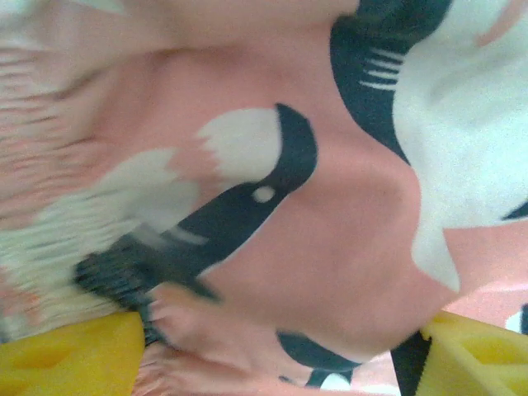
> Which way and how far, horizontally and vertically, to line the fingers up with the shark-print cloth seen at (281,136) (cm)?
Slide 0.4cm right and 5.2cm up.
